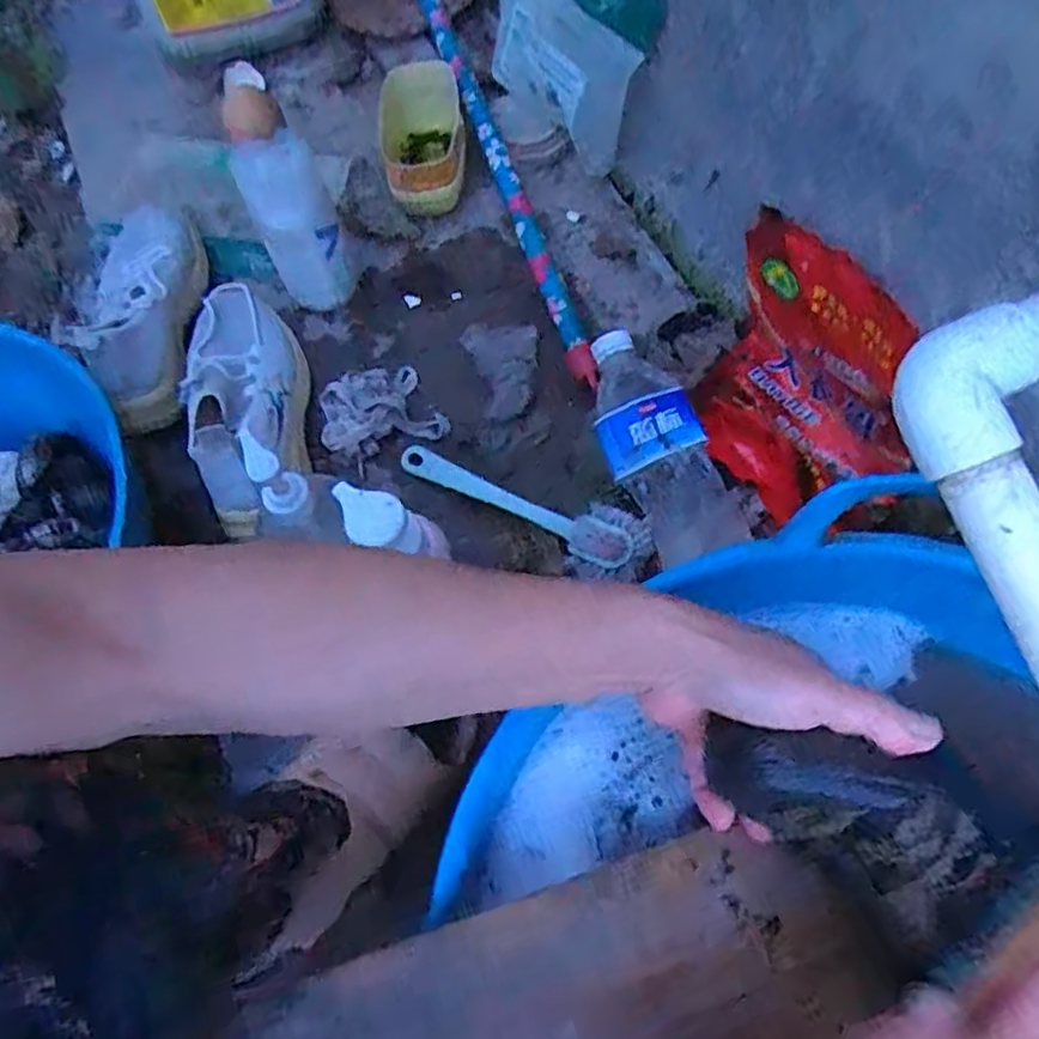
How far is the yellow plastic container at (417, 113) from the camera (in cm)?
74.1
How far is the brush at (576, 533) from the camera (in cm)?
58.2
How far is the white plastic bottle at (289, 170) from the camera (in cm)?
61.0
